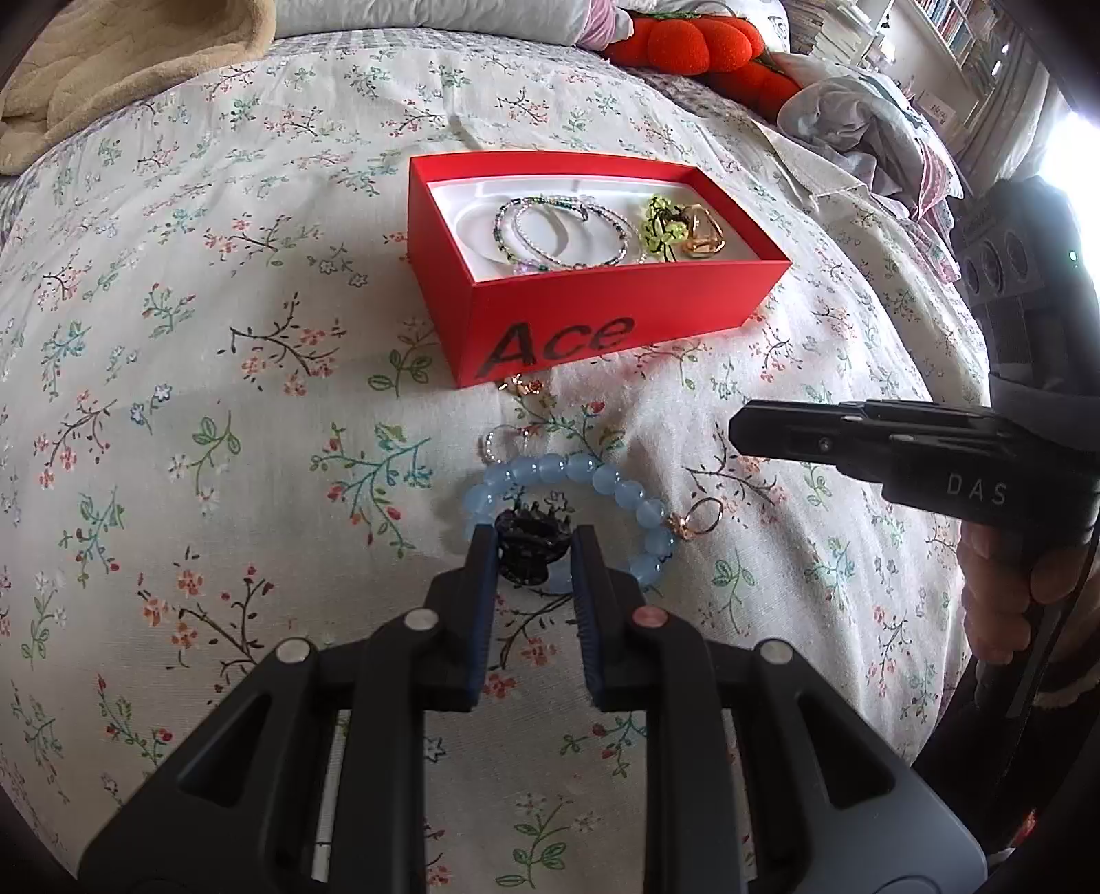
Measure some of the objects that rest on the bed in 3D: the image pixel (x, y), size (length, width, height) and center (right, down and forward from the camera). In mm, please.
1. red box: [494, 329]; [182, 100, 53]; [28, -97, 191] mm

